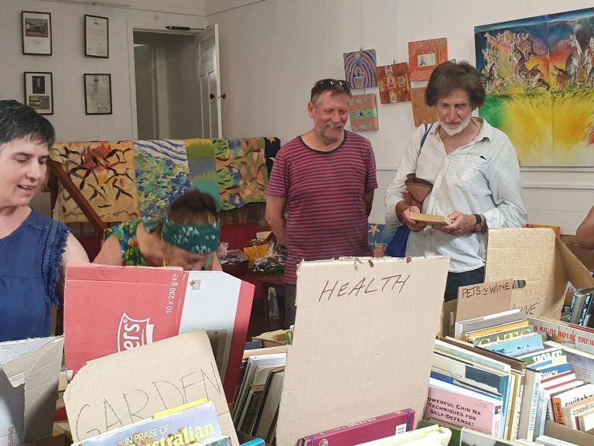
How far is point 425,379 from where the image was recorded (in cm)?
147

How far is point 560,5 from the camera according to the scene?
4551 mm

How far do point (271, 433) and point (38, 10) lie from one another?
681 cm

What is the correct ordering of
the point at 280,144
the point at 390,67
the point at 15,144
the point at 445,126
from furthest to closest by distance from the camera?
the point at 280,144
the point at 390,67
the point at 445,126
the point at 15,144

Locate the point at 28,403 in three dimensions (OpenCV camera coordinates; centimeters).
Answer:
(-51, 34, 128)

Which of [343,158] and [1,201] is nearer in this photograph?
[1,201]

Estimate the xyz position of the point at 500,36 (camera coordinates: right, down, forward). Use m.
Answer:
(1.48, -1.36, 4.91)

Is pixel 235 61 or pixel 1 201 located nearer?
pixel 1 201

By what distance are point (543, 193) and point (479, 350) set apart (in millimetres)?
3397

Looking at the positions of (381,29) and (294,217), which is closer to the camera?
(294,217)

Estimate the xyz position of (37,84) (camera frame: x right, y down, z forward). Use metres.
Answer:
(-2.74, -1.46, 7.11)

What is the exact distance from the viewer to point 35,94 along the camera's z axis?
7.12m

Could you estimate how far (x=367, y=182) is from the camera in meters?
3.20

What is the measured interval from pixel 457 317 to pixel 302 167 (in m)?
1.37

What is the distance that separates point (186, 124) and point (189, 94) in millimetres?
466

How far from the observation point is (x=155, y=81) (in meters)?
9.66

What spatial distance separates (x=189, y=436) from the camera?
44.3 inches

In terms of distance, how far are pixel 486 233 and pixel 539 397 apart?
127 centimetres

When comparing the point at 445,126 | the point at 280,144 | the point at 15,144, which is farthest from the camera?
the point at 280,144

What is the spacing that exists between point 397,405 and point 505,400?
0.24 m

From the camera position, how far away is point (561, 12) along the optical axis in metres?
4.54

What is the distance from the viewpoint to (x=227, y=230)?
6820mm

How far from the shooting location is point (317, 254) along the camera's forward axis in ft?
10.0
